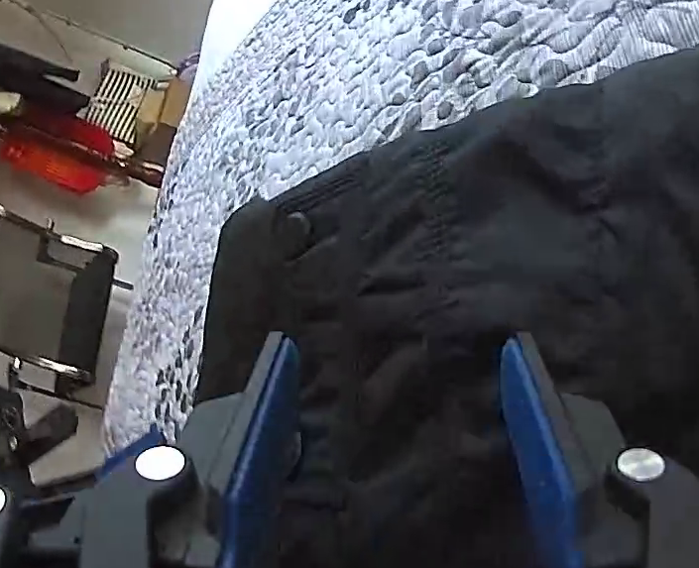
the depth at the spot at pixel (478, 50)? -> about 0.31 m
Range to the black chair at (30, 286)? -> about 1.86 m
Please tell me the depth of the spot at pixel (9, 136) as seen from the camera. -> about 2.08 m
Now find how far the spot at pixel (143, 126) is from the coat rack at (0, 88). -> about 0.70 m
